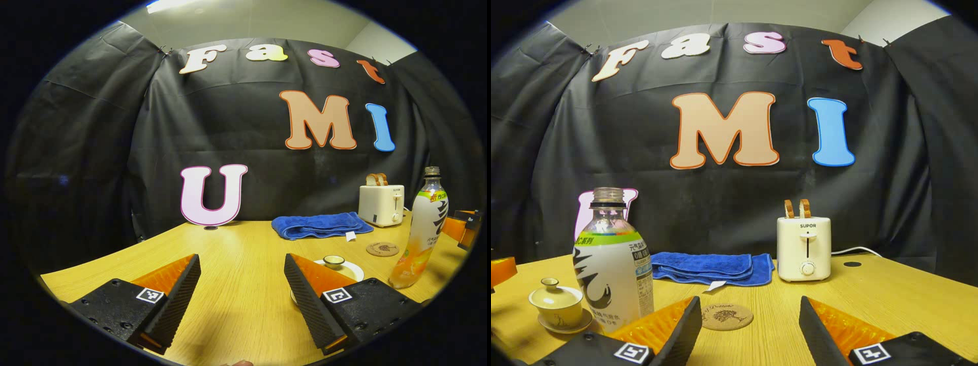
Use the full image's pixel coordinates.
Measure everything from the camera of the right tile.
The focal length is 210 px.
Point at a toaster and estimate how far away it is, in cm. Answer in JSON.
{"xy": [803, 247], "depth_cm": 52.0}
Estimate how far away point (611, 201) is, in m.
0.14
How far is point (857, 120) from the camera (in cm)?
79.5
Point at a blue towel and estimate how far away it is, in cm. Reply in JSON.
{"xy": [707, 267], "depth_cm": 56.9}
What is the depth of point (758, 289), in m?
0.47
